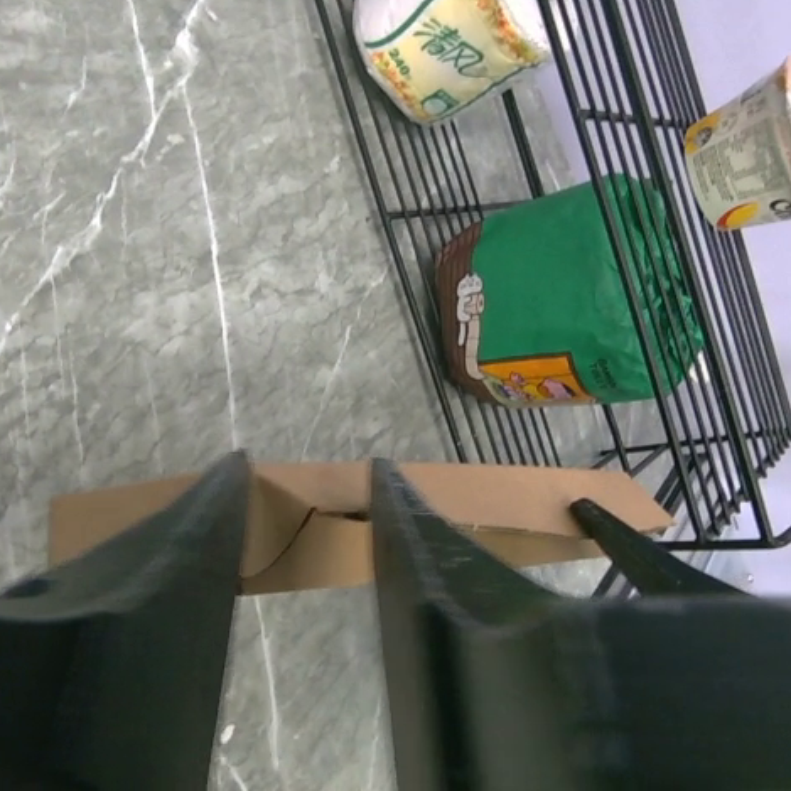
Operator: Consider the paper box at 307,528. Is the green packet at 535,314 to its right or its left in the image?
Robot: Right.
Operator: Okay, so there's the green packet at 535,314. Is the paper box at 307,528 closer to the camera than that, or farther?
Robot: Closer.
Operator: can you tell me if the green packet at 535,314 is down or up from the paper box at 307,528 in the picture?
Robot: Up.
